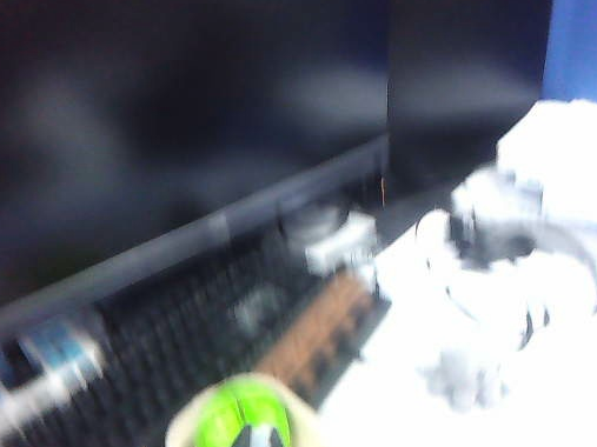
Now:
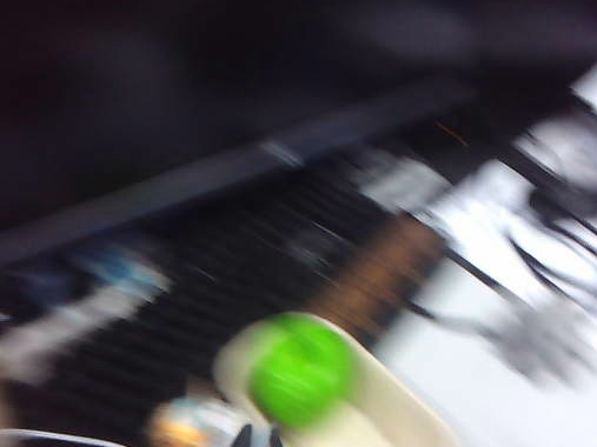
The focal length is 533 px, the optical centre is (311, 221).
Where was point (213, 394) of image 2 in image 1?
out of view
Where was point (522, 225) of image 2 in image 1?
[449, 266]
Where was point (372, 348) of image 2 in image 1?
[313, 404]
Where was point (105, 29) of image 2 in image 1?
[31, 135]
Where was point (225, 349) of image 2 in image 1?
[171, 423]
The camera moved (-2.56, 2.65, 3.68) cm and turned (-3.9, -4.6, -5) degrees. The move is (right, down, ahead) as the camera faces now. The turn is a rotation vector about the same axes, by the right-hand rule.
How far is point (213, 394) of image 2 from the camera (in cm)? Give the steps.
Match in image 1: out of view, so can't triangulate
Estimated depth ≈ 43.2 cm
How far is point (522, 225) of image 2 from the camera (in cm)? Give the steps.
Match in image 1: (449, 266)
Lens distortion: small
Without the rotation = (449, 266) rotated by (3.9, 4.6, 5) degrees = (492, 244)
Shift in x = 492 - 522 = -30 px
Pixels from centre = 492 - 311 = 181 px
Depth = (focal length × move right - pixels from centre × move ahead) / shift = (533 × (-2.56) - 181 × 3.68) / (-30) = (-1364.48 - 666.08) / (-30) = -2030.56 / (-30) = 67.7 cm
